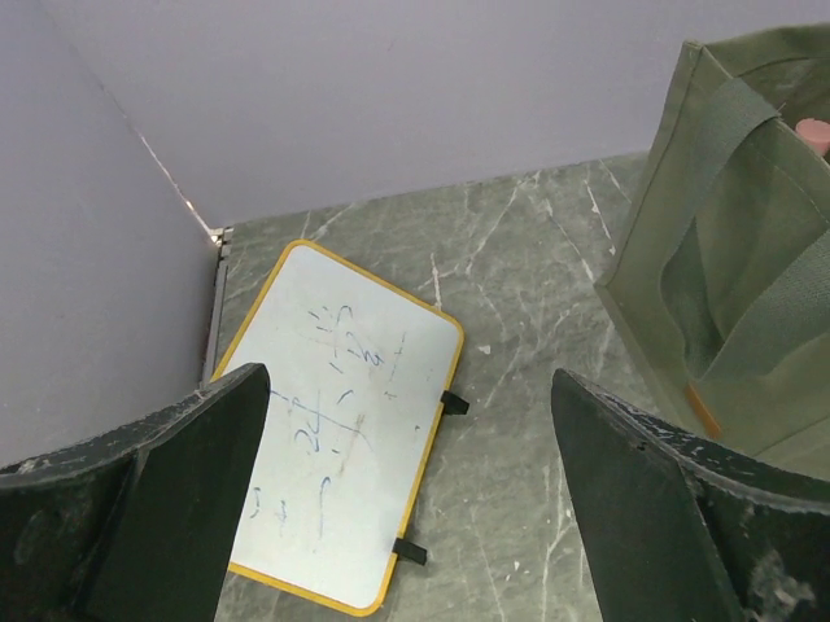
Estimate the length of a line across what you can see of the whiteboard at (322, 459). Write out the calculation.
Real size ≈ 30.2 cm
Opposite edges: (287, 591), (372, 273)
Size in the image = √((372 − 287)² + (591 − 273)²) = 329 px
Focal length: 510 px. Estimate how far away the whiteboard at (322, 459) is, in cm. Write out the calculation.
Distance from the camera = focal length × real size / size in the image = 510 × 30.2 / 329 = 46.8 cm
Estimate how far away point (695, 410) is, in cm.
46.4
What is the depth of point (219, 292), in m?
0.680
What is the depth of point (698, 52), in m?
0.330
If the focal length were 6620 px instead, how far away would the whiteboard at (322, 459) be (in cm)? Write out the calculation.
Distance from the camera = focal length × real size / size in the image = 6620 × 30.2 / 329 = 607.7 cm
